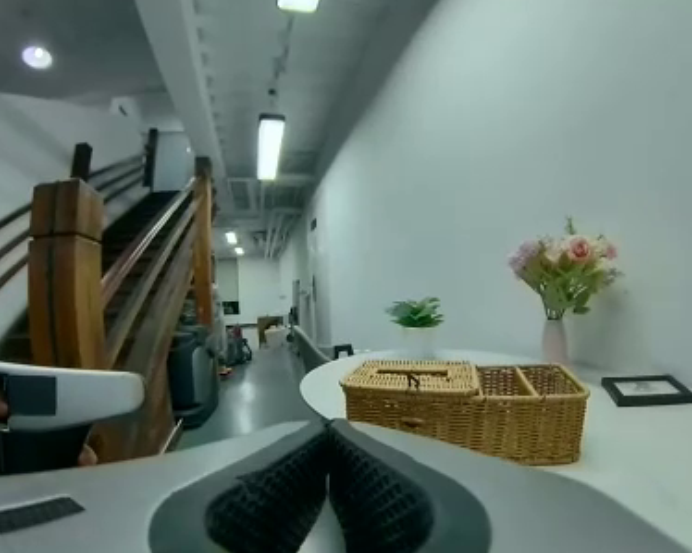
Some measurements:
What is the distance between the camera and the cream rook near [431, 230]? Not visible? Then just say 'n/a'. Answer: n/a
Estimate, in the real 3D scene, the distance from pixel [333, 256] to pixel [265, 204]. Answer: About 2.34 m
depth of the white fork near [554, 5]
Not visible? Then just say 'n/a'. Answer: n/a
